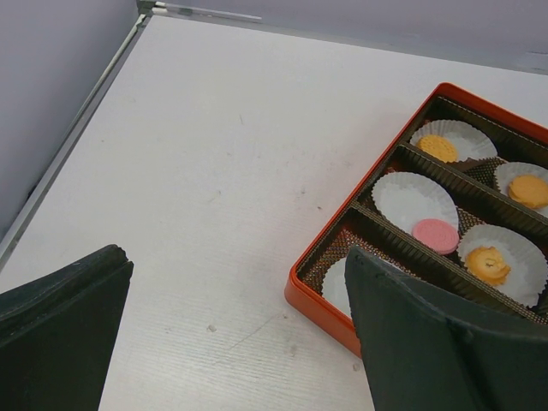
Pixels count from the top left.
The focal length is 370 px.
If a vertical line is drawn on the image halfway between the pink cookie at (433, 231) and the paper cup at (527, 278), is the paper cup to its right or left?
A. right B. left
A
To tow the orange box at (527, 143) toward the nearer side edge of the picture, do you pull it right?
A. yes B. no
A
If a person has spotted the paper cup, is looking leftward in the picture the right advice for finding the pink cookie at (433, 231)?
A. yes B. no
A
